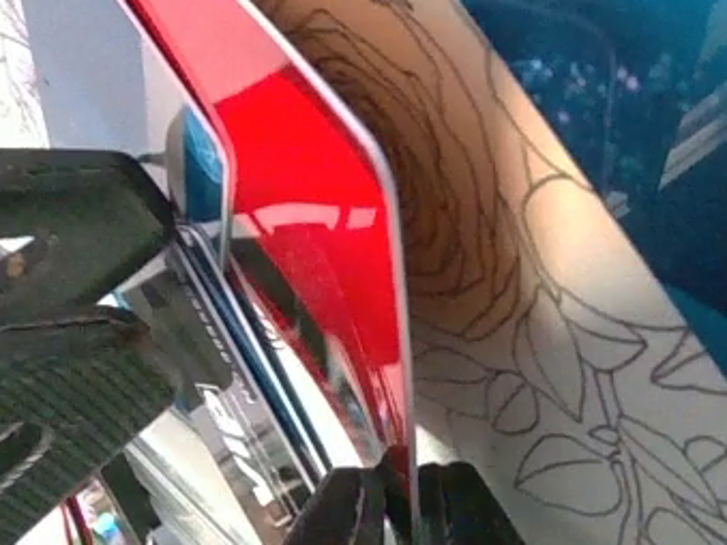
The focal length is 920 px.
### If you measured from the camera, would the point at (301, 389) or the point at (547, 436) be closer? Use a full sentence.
Looking at the point at (301, 389) and the point at (547, 436), what sits nearer the lens is the point at (547, 436).

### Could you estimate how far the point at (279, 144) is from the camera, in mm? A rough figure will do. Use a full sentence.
The depth of the point at (279, 144) is 87 mm.

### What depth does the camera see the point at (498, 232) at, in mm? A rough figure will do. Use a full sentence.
The camera sees the point at (498, 232) at a depth of 69 mm.

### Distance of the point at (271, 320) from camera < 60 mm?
no

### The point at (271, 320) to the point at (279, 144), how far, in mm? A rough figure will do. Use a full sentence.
In the real scene, the point at (271, 320) and the point at (279, 144) are separated by 37 mm, point to point.

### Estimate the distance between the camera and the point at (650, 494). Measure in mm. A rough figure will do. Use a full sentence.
From where the picture was taken, the point at (650, 494) is about 71 mm away.

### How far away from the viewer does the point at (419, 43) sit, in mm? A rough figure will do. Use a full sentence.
The camera is separated from the point at (419, 43) by 64 mm.

